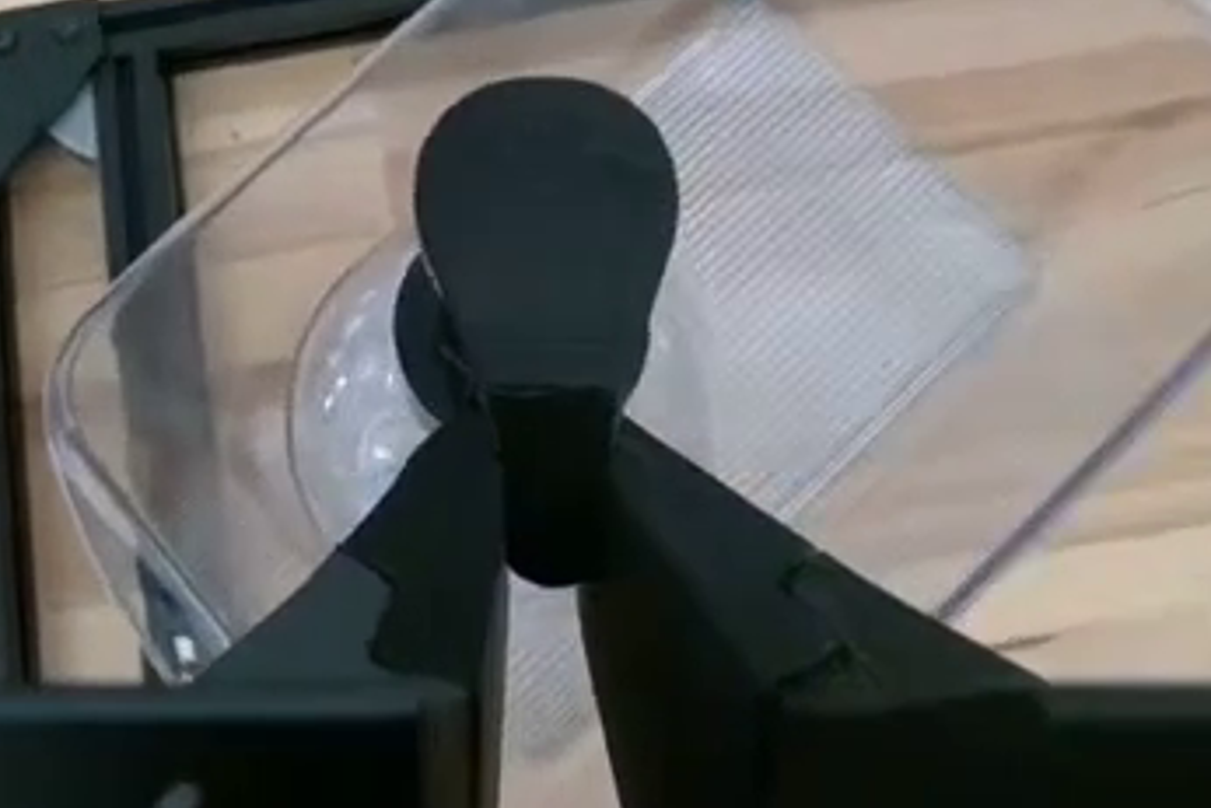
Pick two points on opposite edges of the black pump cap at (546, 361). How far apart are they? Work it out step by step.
Real size ≈ 4.3 cm
Opposite edges: (546, 78), (546, 585)
Size in the image = 585 − 78 = 507 px
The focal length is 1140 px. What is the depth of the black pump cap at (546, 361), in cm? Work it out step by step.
Distance = focal length × real size / size in the image = 1140 × 4.3 / 507 = 9.7 cm
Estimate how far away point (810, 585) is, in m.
0.070
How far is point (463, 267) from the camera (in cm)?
9.3
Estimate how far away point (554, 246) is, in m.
0.093
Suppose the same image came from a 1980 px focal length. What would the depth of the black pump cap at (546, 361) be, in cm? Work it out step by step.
Distance = focal length × real size / size in the image = 1980 × 4.3 / 507 = 16.8 cm
